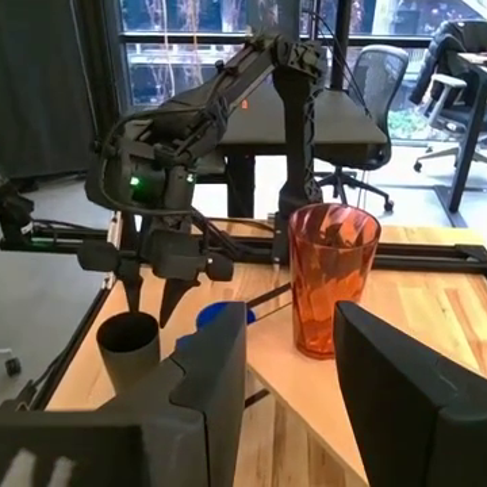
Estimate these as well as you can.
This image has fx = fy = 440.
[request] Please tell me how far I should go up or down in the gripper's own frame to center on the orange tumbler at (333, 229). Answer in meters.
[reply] 0.095 meters down
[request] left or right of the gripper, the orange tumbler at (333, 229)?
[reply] Right
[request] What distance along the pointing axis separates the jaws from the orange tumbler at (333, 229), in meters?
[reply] 0.350 meters
